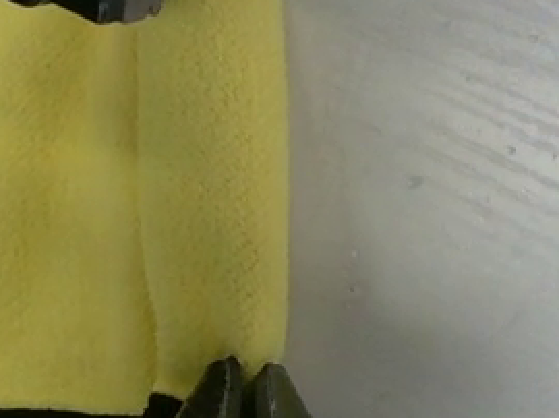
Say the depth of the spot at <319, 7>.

It's 18.0 centimeters away.

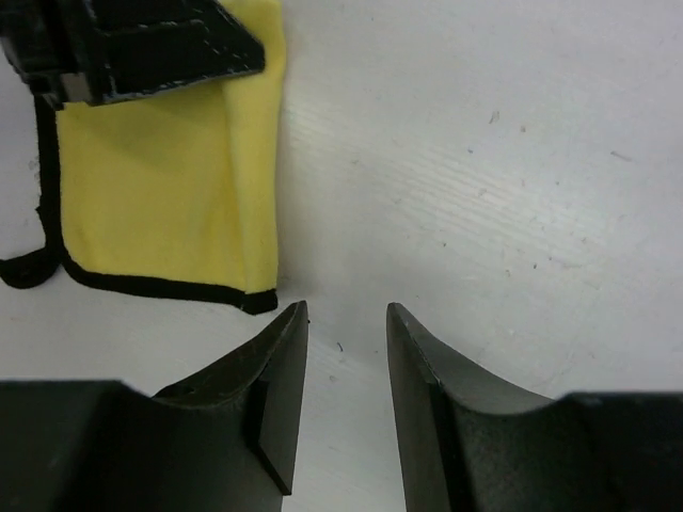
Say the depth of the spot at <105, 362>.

It's 24.6 centimeters away.

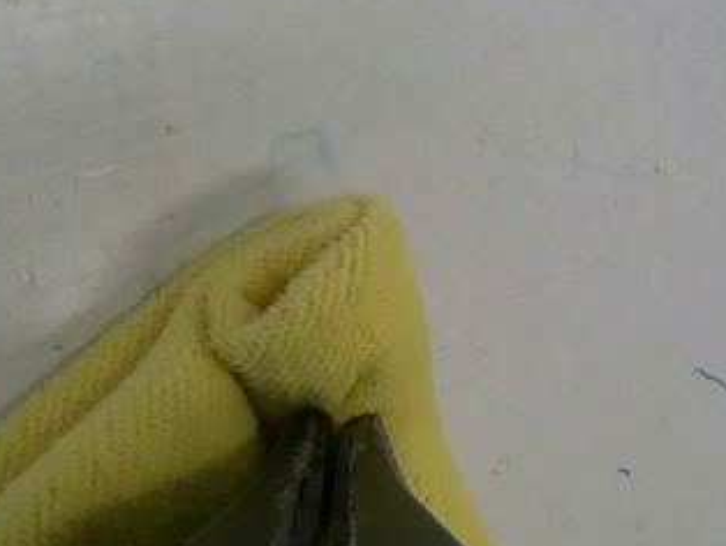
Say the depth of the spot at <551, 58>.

It's 19.8 centimeters away.

